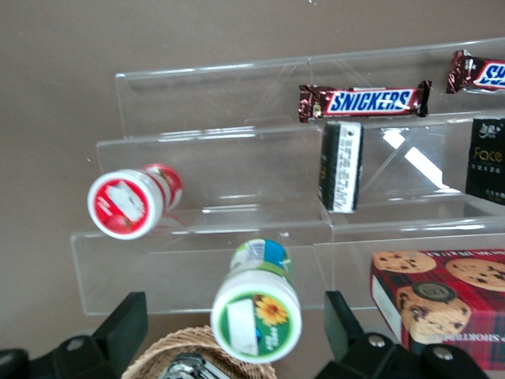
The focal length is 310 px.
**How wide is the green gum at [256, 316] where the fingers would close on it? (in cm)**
Approximately 5.1 cm.

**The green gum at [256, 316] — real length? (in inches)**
I'd guess 3.7 in.

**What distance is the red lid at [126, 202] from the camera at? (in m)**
Looks like 0.237 m.

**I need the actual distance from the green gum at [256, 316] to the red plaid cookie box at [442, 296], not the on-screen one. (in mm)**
Around 116 mm, point to point.

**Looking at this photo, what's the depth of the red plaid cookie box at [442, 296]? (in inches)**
Around 7.4 in.

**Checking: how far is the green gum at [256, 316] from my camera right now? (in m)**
Maybe 0.180 m.

